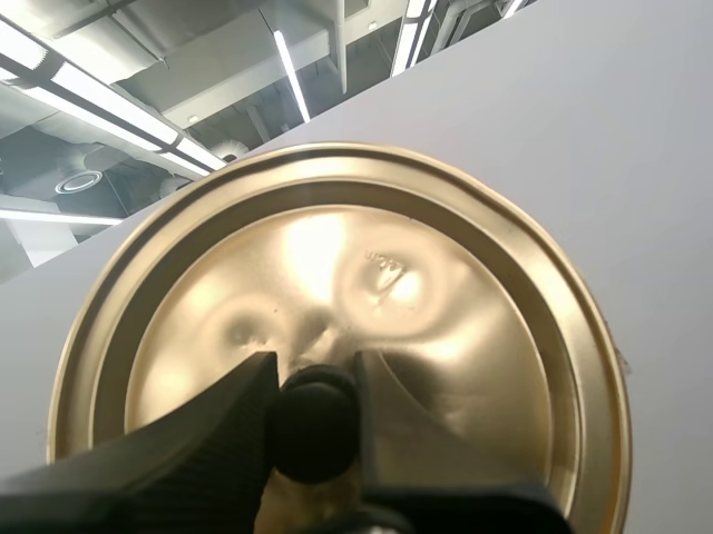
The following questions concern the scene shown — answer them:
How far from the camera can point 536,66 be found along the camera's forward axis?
35.9cm

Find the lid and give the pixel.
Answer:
[468,335]

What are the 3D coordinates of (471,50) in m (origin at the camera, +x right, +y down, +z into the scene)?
(0.091, -0.183, 0.366)

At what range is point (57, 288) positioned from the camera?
0.313 meters

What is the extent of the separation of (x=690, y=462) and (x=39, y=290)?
46.3 centimetres

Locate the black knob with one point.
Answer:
[314, 427]

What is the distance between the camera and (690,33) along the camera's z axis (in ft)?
1.177

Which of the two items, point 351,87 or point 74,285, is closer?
point 74,285

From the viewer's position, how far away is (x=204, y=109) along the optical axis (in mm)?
1828

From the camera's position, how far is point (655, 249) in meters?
0.319

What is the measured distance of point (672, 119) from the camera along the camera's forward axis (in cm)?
34.1

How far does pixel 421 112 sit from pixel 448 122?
23mm

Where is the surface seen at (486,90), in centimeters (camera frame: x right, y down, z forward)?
(10.0, -14.4, 35.4)

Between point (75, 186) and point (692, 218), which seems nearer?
point (692, 218)

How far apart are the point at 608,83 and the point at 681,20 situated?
8.9 cm

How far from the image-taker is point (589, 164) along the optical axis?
33.7 cm

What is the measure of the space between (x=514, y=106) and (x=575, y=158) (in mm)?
64

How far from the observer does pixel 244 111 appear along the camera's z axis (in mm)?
1957

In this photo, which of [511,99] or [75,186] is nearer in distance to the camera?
[511,99]
